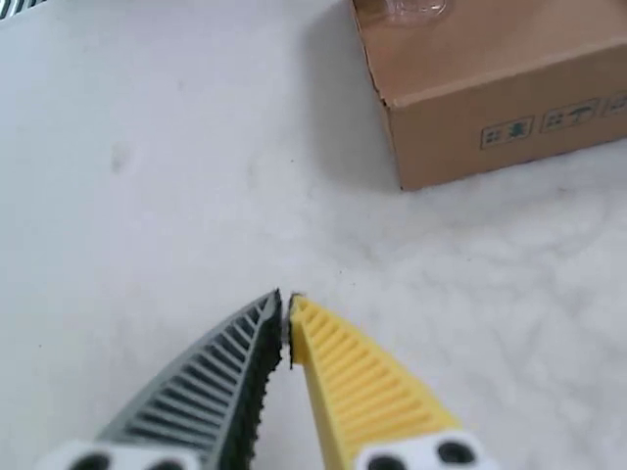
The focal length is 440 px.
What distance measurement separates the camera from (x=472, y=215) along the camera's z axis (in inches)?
7.05

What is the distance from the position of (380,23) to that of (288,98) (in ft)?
0.22

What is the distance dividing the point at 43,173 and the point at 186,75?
0.10 meters

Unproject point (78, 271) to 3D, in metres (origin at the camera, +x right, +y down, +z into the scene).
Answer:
(-0.117, 0.017, 0.222)

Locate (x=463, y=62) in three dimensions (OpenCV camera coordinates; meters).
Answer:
(0.073, -0.085, 0.217)

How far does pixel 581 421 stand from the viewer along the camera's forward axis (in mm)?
138

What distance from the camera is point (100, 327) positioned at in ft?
0.67

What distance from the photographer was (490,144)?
0.18 m

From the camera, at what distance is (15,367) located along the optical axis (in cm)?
20.5

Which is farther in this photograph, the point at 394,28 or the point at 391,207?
the point at 394,28

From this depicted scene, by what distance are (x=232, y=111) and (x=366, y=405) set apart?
0.20 meters

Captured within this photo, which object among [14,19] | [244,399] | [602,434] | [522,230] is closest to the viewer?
[244,399]

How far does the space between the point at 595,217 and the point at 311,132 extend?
130mm

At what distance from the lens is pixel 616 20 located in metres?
0.21

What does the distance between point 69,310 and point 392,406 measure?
18.0 cm

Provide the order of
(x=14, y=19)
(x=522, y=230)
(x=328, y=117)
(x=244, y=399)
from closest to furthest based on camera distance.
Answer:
1. (x=244, y=399)
2. (x=522, y=230)
3. (x=328, y=117)
4. (x=14, y=19)

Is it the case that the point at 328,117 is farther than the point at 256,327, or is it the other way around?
the point at 328,117

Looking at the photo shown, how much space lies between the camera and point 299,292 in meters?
0.18

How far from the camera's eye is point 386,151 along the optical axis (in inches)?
8.18

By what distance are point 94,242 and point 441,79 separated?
0.631ft

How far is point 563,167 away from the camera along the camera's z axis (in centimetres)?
17.9

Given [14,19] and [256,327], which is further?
[14,19]

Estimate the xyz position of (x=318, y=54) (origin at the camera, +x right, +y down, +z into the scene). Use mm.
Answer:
(3, -103, 251)
